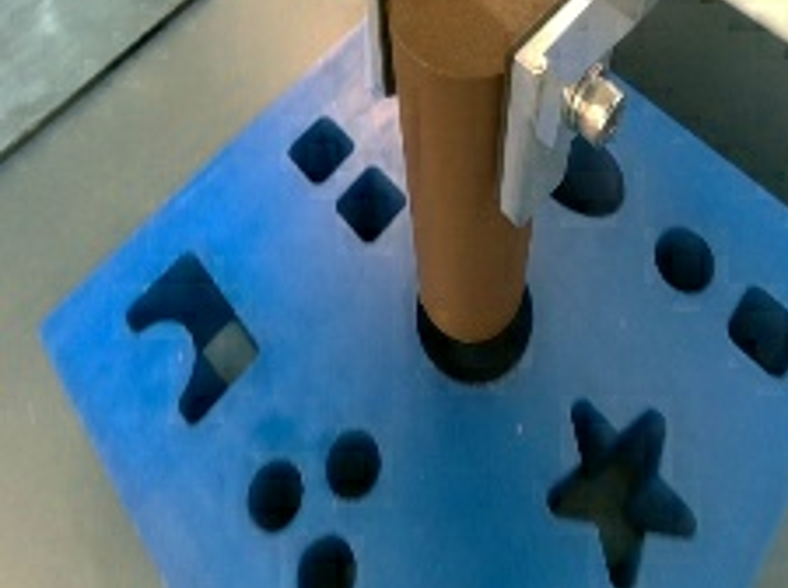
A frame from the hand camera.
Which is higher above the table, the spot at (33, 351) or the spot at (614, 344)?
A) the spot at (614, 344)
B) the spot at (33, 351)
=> A
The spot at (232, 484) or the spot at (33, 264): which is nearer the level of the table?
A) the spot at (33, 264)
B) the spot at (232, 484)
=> A
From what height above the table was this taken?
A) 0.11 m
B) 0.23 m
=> B
